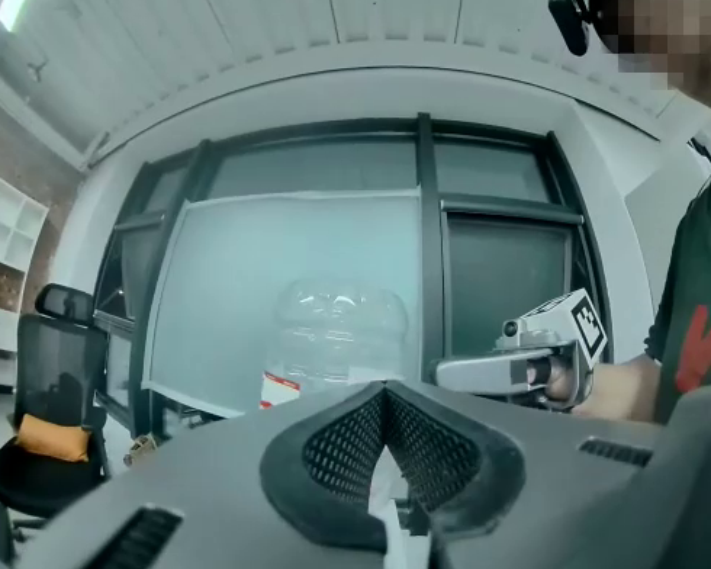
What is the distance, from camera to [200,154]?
4.684 ft

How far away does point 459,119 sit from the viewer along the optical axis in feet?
3.65

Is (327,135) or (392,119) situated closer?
(392,119)

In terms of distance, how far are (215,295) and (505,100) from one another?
2.06 m

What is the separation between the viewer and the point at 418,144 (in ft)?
3.72

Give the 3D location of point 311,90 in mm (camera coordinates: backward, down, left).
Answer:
(-1077, -1188, 300)

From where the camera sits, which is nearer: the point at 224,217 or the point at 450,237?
the point at 450,237

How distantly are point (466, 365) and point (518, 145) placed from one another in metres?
1.75

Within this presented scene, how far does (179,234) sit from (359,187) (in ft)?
4.31

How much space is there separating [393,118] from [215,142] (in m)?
1.46

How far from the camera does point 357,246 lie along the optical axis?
1080 mm

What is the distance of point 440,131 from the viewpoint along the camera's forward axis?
1.19 metres

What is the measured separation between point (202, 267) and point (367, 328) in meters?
1.32

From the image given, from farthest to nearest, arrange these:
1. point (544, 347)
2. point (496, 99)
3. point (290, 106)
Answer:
point (290, 106) > point (496, 99) > point (544, 347)

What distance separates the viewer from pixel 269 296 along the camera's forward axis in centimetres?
109.6

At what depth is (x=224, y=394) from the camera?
1.01 metres

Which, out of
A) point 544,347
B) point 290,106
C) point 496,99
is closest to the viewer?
point 544,347

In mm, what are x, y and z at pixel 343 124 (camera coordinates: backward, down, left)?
(-1287, -1086, 103)

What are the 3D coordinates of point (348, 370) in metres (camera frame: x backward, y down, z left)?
(-0.310, 0.126, 0.011)

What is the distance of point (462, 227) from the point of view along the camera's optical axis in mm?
1050

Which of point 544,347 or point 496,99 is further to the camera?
point 496,99

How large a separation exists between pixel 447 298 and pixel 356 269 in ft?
1.46

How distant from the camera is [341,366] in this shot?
0.31 m
